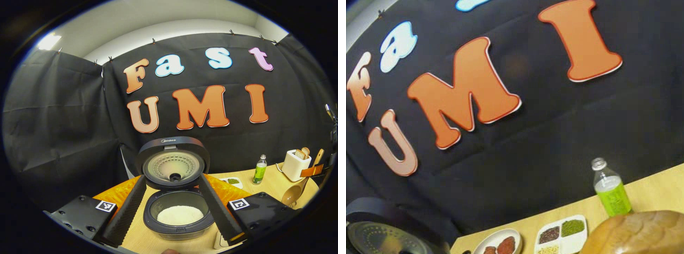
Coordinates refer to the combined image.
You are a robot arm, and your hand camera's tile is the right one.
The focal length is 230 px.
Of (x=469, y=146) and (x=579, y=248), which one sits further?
(x=469, y=146)

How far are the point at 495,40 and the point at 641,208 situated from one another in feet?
2.21

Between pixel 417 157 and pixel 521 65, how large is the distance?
0.55 meters

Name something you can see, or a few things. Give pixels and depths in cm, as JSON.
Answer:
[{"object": "green bottle", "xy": [611, 188], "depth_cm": 38.0}, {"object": "small round dish", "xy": [495, 251], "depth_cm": 57.3}]

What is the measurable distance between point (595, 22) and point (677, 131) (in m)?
0.45

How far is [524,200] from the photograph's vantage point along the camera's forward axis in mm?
750

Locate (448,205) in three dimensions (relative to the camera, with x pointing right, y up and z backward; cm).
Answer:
(-30.8, -34.5, -86.0)

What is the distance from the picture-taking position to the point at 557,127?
2.119ft

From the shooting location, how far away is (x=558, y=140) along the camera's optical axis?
655mm

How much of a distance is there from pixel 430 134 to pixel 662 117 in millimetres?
774

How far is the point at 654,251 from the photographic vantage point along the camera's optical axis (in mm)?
45

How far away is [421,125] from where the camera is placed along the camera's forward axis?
76.9cm

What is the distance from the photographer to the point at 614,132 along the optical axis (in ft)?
1.97

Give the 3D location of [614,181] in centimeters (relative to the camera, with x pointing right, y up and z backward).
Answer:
(19.5, -11.9, -38.6)

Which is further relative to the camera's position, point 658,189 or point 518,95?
point 518,95

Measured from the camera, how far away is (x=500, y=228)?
2.417 feet

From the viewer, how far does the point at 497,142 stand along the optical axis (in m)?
0.71
